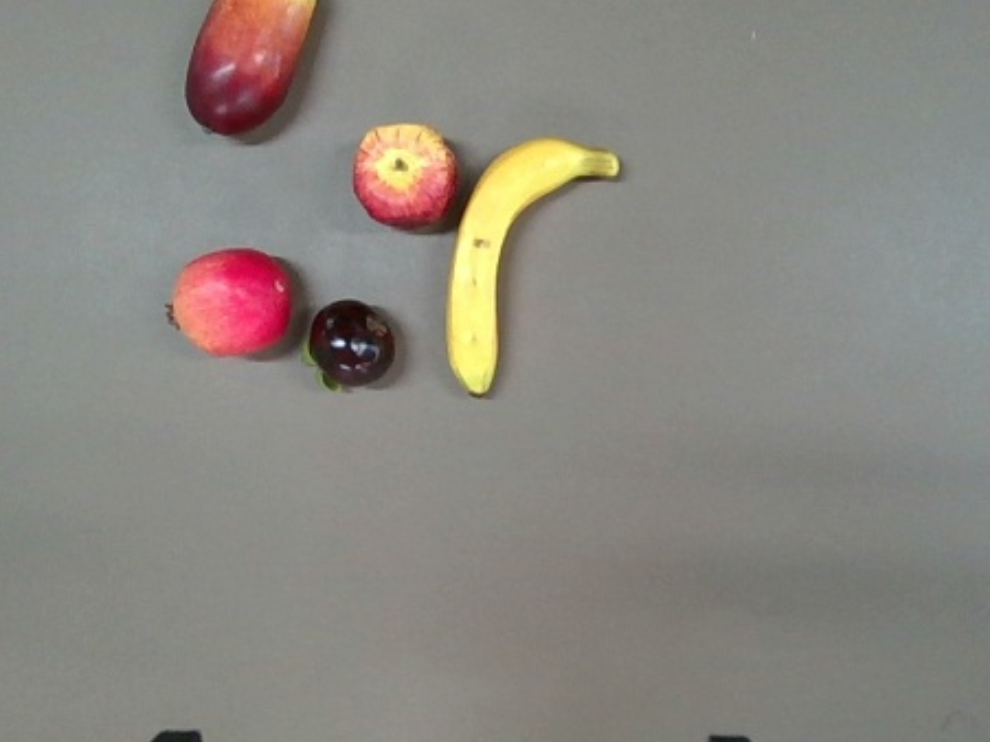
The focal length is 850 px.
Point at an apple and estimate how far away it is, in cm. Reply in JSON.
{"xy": [405, 163], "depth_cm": 55.1}
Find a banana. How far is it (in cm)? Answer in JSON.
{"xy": [536, 167], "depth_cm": 57.4}
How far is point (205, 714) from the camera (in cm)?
68.3
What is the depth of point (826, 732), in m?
0.657
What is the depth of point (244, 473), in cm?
65.1
